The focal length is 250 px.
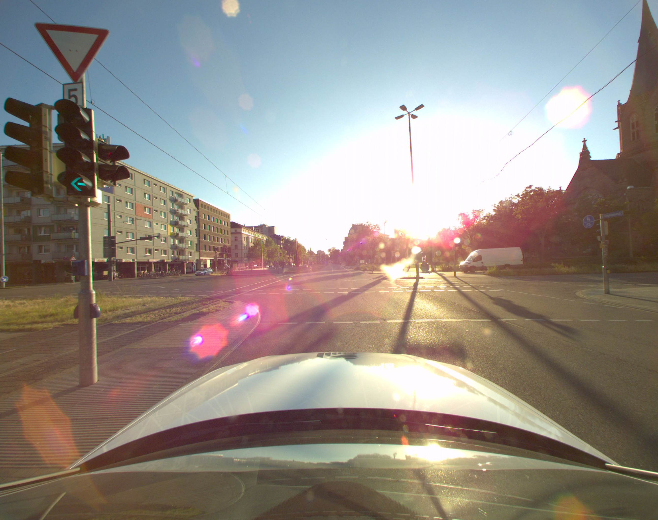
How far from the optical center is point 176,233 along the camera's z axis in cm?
5935

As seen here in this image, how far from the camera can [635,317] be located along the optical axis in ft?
21.4

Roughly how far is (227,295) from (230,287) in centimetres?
504

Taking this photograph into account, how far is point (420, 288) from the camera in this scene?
524 inches

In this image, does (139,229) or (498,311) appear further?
(139,229)

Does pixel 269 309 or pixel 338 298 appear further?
pixel 338 298

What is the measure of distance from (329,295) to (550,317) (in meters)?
7.57

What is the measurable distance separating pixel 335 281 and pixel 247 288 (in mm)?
6636

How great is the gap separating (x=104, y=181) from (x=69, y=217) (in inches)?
1936

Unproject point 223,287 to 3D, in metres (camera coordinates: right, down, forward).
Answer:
(-7.67, 1.96, 17.12)

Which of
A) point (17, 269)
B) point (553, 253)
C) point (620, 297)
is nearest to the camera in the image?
point (620, 297)

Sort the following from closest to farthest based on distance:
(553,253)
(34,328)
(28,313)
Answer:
(34,328), (28,313), (553,253)

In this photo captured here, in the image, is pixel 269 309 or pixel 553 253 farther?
pixel 553 253

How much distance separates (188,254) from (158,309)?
63.1 m

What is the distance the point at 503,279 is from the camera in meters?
17.8

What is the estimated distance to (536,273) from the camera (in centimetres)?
2058

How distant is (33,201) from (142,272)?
749 inches

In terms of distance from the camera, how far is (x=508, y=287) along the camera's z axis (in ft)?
43.6

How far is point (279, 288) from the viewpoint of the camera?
15.0 metres

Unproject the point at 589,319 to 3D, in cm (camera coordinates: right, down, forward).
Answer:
(646, 151, 620)

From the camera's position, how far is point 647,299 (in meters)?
8.81

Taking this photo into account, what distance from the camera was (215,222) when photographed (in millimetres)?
79556

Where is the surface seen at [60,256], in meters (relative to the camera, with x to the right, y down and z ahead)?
(-40.58, -0.35, 36.58)
